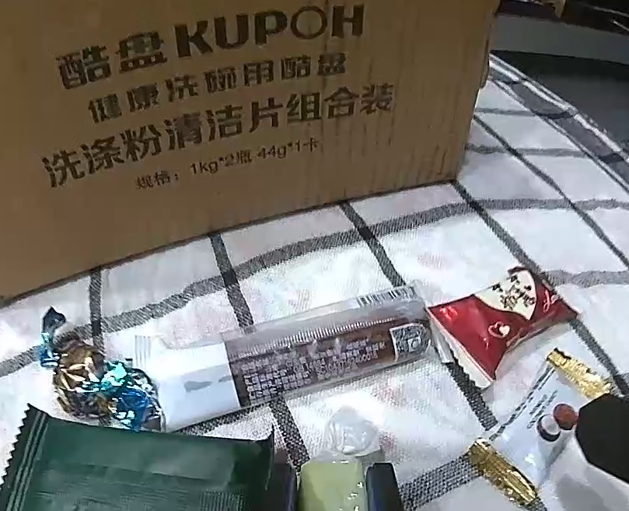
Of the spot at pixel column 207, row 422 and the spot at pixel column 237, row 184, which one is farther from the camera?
spot at pixel column 237, row 184
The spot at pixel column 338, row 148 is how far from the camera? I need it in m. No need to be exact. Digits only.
0.20
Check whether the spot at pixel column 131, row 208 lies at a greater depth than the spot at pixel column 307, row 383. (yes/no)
Yes.
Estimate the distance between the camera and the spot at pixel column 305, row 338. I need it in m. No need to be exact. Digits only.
0.15
